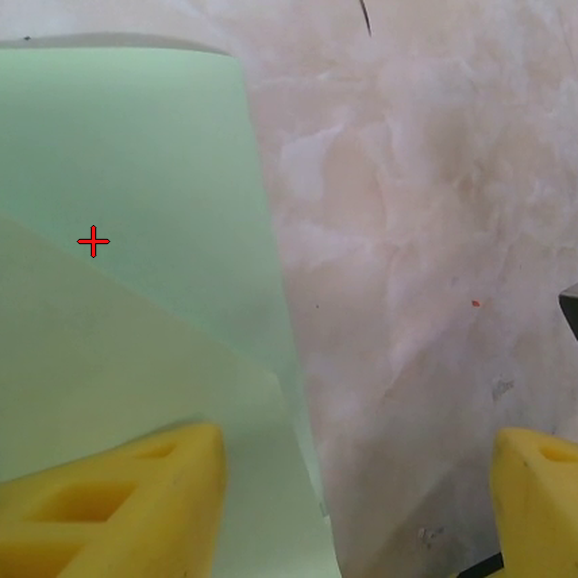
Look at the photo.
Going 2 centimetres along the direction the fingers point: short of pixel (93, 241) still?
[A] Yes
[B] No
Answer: [B]
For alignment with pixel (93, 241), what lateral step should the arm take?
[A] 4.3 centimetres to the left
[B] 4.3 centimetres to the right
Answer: [A]
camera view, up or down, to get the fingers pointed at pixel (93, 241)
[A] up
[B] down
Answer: [A]
